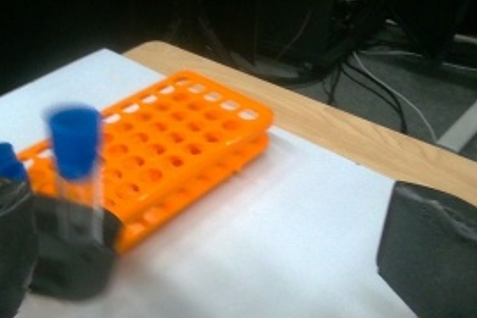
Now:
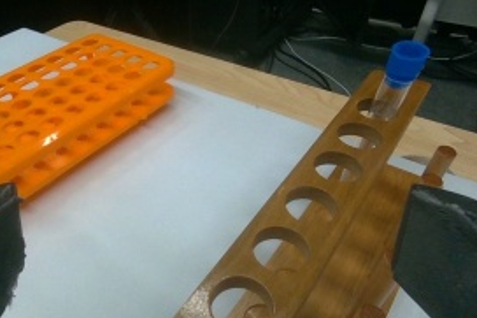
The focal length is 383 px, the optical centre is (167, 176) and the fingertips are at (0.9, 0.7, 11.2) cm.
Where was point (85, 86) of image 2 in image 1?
[181, 134]
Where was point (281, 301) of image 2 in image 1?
out of view
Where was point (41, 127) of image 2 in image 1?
[141, 178]
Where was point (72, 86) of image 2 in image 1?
[168, 133]
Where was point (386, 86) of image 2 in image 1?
out of view
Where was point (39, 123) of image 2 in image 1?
[139, 174]
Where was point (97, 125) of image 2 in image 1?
[196, 178]
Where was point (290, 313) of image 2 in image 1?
out of view
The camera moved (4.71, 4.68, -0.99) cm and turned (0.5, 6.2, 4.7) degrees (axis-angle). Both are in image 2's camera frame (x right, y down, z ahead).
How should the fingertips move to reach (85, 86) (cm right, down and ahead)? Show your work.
Match in image 1: (181, 134)
Lens distortion: small
With the camera's turn undone = (181, 134) rotated by (-0.5, -6.2, -4.7) degrees = (136, 138)
Parallax in y = 138 − 86 = 52 px
Pixels from centre = 138 − 176 = -38 px
Depth = (focal length × move down − pixels from centre × move ahead) / parallax = (383 × 4.68 − (-38) × (-0.99)) / 52 = (1792.44 − 37.62) / 52 = 1754.82 / 52 = 33.7 cm
Right of the camera = (x − centre x) × depth / focal length = (85 − 167) × 33.7 / 383 = -7.2 cm
Down from the camera = (y − centre y) × depth / focal length = (86 − 176) × 33.7 / 383 = -7.9 cm
Offset = (right, down, depth) − fingertips = (-7.2, -7.9, 33.7) − (0.9, 0.7, 11.2) = (-8.1, -8.6, 22.5) cm
Between the fingers? no
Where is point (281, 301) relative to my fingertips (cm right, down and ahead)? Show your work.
Match in image 1: out of view, so can't triangulate
Depth by eye ≈ 13.8 cm
Right of the camera = (x − centre x) × depth / focal length = (281 − 167) × 13.8 / 383 = 4.1 cm
Down from the camera = (y − centre y) × depth / focal length = (301 − 176) × 13.8 / 383 = 4.5 cm
Offset = (right, down, depth) − fingertips = (4.1, 4.5, 13.8) − (0.9, 0.7, 11.2) = (3.2, 3.8, 2.6) cm
Between the fingers? no
